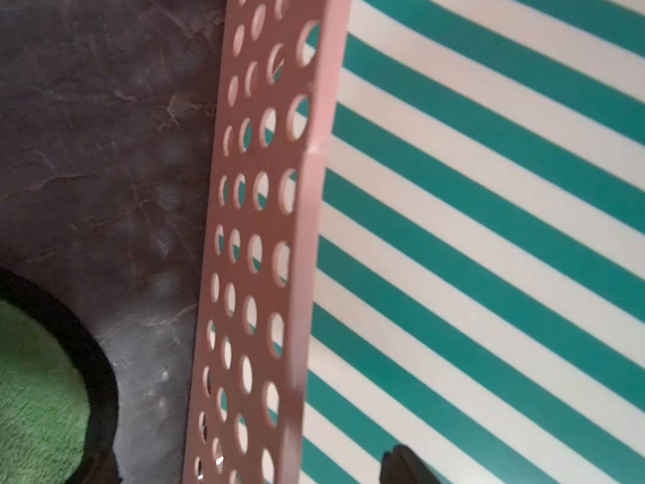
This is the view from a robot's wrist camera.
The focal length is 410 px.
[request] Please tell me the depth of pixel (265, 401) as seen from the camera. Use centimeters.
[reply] 9.2 centimeters
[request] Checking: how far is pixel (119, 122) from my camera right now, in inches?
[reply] 4.9 inches
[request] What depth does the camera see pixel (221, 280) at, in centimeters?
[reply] 12.2 centimeters
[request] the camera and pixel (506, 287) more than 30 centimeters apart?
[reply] no
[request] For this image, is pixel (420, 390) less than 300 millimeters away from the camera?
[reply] yes
